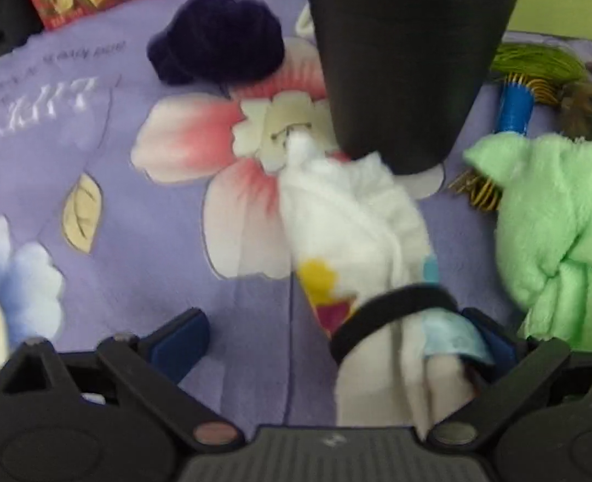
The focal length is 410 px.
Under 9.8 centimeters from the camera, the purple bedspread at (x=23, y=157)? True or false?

False

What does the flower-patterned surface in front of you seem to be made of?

Printed fabric

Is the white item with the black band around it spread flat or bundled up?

Bundled up

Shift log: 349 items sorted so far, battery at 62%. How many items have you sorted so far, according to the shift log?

I have sorted 349 items so far.

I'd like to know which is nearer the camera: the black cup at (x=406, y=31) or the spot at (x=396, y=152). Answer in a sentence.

Comparing the black cup at (x=406, y=31) with the spot at (x=396, y=152), the nearer to the camera is the black cup at (x=406, y=31).

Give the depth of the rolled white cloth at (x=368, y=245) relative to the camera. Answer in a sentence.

The rolled white cloth at (x=368, y=245) appears at a camera distance of 12.4 centimeters.

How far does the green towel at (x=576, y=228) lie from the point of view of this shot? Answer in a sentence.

From the viewpoint of this photo, the green towel at (x=576, y=228) is 11.4 centimeters away.

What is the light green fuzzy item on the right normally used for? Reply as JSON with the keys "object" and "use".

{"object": "towel", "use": "drying or wiping things"}

